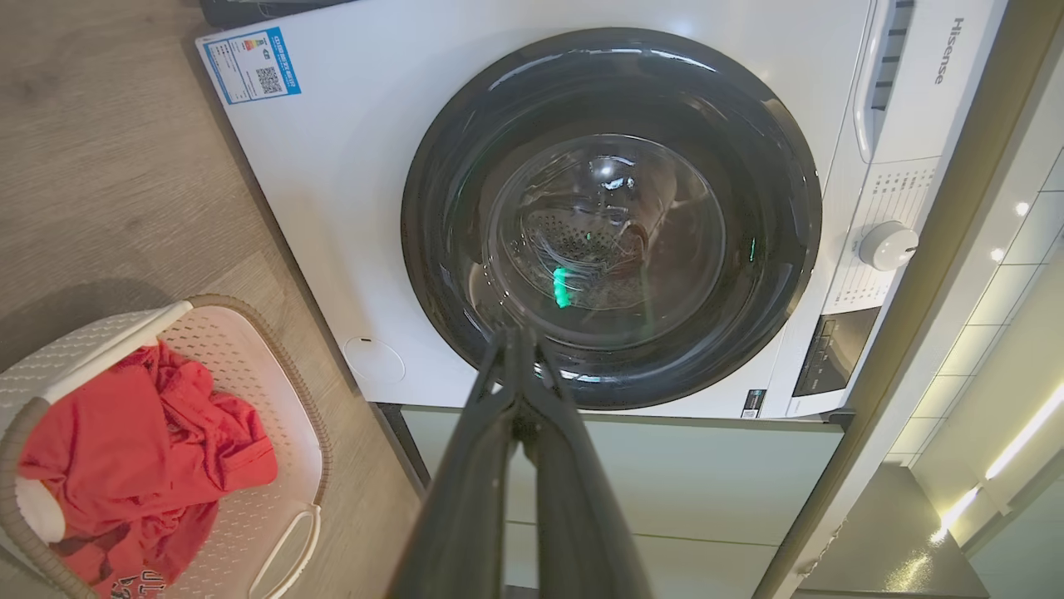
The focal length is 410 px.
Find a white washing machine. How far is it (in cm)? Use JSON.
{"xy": [626, 173], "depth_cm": 45.4}
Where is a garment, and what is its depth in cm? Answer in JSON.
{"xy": [150, 443], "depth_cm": 36.2}
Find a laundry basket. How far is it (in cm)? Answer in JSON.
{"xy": [212, 329], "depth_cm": 40.1}
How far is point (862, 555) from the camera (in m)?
1.059
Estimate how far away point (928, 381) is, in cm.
51.0
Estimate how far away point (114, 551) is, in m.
0.335
